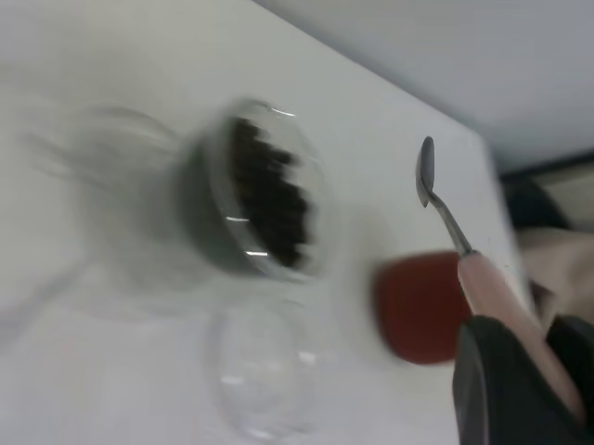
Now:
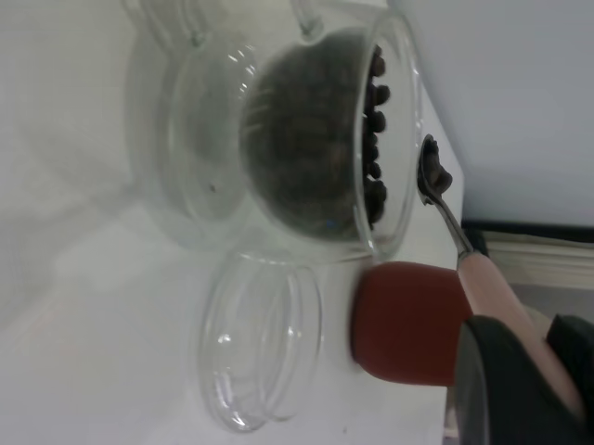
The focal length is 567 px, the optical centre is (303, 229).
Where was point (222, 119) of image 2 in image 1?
[172, 215]
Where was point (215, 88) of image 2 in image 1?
[158, 195]
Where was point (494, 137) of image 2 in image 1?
[489, 97]
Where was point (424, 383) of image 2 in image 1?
[453, 358]
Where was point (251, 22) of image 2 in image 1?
[175, 129]
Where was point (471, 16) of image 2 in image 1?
[400, 17]
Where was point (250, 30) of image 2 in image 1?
[176, 135]
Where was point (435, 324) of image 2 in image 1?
[441, 305]
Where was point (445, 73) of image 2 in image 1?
[407, 66]
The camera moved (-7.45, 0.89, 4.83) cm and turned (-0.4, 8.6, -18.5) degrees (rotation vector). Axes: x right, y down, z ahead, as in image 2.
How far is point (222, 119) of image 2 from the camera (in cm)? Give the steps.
Same point in image 1: (172, 215)
Lens distortion: small
With the camera's turn undone = (172, 215) rotated by (0.4, -8.6, 18.5) degrees = (93, 154)
Parallax in x = 93 − 222 = -129 px
Pixels from centre = 93 − 303 = -210 px
Depth = (focal length × move right − pixels from centre × move ahead) ÷ parallax = (567 × (-7.45) − (-210) × 4.83) ÷ (-129) = (-4224.15 − (-1014.3)) ÷ (-129) = -3209.85 ÷ (-129) = 24.9 cm
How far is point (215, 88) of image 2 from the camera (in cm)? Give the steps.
Same point in image 1: (158, 195)
Lens distortion: small
With the camera's turn undone = (158, 195) rotated by (0.4, -8.6, 18.5) degrees = (85, 129)
Parallax in x = 85 − 215 = -130 px
Pixels from centre = 85 − 303 = -218 px
Depth = (focal length × move right − pixels from centre × move ahead) ÷ parallax = (567 × (-7.45) − (-218) × 4.83) ÷ (-130) = (-4224.15 − (-1052.94)) ÷ (-130) = -3171.21 ÷ (-130) = 24.4 cm
